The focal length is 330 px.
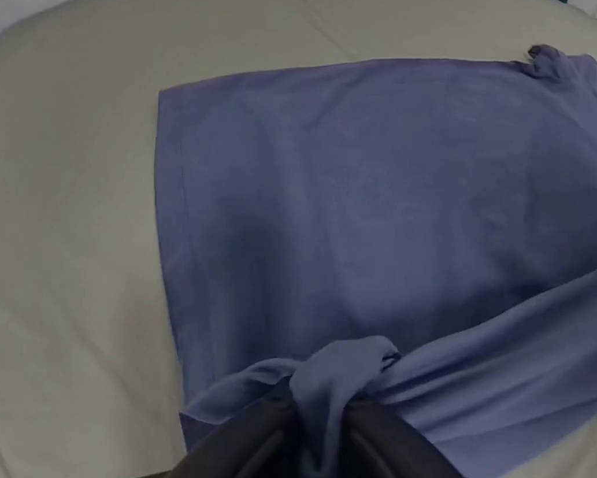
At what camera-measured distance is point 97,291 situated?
178mm

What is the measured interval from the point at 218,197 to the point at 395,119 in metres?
0.154

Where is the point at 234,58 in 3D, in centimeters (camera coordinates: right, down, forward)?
(-6.8, -18.6, 30.3)

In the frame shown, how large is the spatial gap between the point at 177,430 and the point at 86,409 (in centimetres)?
5.7

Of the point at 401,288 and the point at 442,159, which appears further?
the point at 442,159

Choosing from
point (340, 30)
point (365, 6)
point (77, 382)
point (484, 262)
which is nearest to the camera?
point (77, 382)

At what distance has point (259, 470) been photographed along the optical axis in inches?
2.51

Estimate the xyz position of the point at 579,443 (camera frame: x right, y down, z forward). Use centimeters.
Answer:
(16.7, 12.4, 12.1)

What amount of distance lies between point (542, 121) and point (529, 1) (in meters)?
0.642

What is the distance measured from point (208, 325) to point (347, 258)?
86mm

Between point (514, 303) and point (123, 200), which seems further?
point (123, 200)

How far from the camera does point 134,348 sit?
0.530 ft

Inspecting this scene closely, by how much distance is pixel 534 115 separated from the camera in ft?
0.868

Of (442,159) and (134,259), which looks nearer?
(134,259)

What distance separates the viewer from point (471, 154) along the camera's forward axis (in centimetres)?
23.0

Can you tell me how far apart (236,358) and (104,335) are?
3.20 inches

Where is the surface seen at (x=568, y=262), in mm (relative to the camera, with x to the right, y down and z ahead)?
(188, 16, 177)

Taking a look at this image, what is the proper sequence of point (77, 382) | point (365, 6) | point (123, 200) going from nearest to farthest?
point (77, 382)
point (123, 200)
point (365, 6)

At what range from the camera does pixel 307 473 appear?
3.42 inches

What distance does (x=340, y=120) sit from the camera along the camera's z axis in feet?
0.809

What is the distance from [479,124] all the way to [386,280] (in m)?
0.181

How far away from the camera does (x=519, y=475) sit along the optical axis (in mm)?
119

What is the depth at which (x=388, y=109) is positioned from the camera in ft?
0.836
